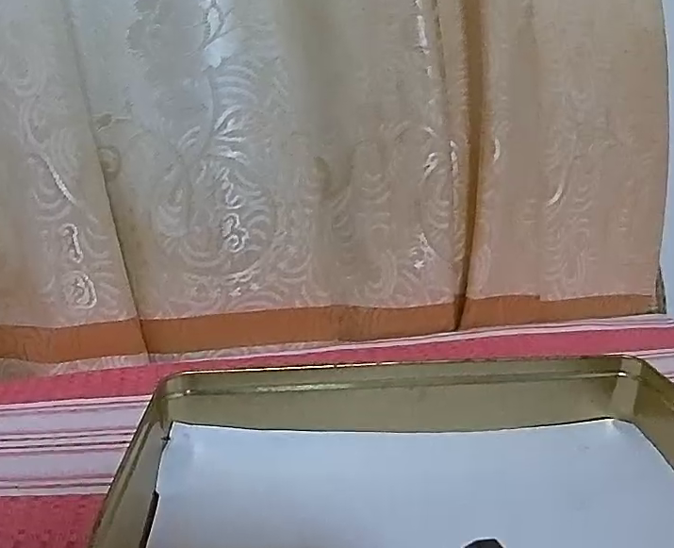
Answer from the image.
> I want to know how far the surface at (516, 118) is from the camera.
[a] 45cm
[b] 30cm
[a]
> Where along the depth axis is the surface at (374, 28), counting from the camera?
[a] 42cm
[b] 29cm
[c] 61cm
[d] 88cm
[a]
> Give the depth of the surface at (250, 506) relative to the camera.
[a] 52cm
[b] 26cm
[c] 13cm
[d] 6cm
[b]
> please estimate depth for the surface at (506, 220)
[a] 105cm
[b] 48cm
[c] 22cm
[b]
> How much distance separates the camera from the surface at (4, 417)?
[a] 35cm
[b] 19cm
[a]
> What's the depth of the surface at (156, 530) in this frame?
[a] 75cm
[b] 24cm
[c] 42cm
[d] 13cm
[b]
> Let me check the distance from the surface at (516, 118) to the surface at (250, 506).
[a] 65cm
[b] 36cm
[b]
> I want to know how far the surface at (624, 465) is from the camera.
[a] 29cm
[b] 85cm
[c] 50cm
[a]
